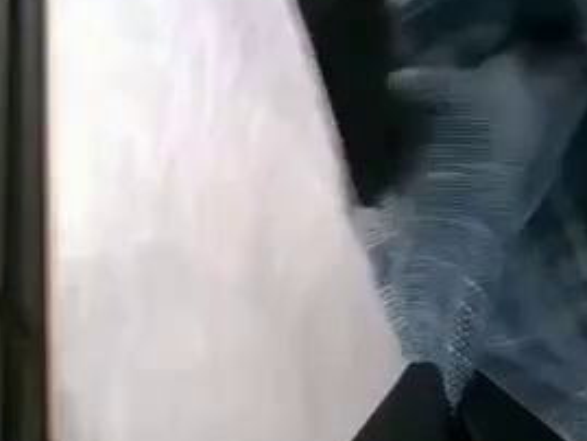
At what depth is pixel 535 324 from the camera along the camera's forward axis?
0.15 m

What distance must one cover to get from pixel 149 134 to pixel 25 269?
0.193ft

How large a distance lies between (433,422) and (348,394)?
0.355ft

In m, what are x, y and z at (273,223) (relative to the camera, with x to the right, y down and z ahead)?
(-0.005, 0.001, 0.216)

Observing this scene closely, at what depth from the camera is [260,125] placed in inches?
9.12

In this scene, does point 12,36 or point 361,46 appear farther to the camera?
point 12,36

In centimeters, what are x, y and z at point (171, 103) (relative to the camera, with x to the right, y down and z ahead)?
(-4.0, -3.8, 24.7)

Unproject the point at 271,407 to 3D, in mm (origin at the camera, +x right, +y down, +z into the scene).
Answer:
(-6, 51, 191)

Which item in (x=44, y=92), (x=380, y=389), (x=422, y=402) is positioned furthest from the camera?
(x=44, y=92)

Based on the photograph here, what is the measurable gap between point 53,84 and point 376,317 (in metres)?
0.15

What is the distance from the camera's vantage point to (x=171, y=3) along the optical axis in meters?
0.26

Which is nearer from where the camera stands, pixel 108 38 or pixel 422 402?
pixel 422 402

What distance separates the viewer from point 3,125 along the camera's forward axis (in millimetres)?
261

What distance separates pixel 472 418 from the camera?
8.2 centimetres

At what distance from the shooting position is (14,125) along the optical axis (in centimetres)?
26.0

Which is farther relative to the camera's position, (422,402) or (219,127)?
(219,127)

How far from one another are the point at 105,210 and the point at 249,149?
0.05 m

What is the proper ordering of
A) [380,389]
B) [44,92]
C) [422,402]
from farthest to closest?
[44,92] > [380,389] > [422,402]

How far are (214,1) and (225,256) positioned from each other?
9.7 centimetres

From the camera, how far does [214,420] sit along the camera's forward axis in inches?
7.67

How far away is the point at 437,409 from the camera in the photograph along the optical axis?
0.278 feet

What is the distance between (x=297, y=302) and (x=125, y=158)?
0.08 m

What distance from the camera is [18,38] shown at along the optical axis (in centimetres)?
27.4
